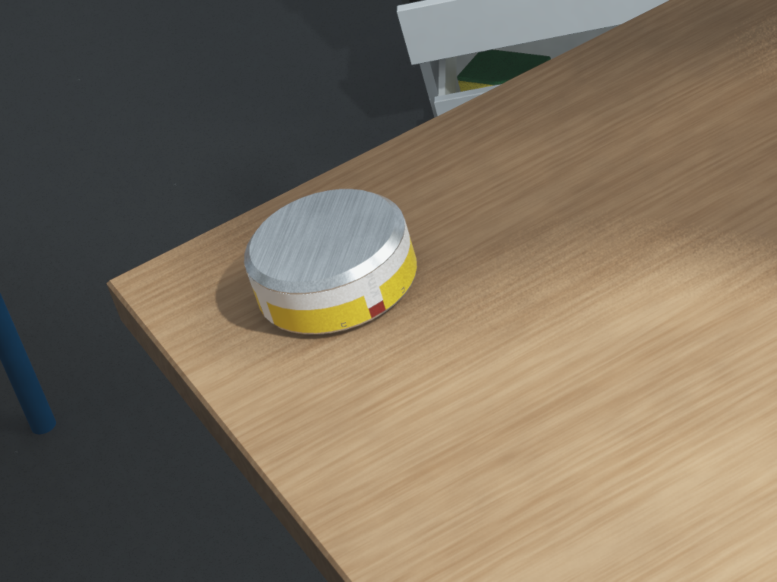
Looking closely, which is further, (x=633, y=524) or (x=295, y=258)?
(x=295, y=258)

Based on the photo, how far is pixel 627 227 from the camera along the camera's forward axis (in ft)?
3.95

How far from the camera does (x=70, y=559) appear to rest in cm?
237.8

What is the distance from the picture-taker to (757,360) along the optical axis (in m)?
1.10

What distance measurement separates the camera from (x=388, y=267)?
118.2 cm

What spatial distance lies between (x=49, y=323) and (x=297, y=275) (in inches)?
62.01

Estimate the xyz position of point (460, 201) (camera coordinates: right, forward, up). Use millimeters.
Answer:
(39, 1258, 48)

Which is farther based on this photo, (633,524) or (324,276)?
(324,276)

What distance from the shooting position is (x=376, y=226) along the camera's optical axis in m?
1.20

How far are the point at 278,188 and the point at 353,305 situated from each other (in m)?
1.65

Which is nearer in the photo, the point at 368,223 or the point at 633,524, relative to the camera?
the point at 633,524

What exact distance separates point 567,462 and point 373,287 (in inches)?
6.28

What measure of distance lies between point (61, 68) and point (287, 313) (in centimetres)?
205.6

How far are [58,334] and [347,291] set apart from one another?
1.56 metres

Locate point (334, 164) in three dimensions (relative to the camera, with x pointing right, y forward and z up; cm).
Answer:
(-6.5, 283.5, 15.3)

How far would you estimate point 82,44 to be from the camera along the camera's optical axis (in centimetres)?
322.2

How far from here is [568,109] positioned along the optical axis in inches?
51.29

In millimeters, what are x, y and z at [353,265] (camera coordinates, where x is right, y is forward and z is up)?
(-18, 1175, 13)

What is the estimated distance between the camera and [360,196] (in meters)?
1.22

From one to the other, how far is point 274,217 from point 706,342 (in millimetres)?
244

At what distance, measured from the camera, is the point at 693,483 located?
104.3cm
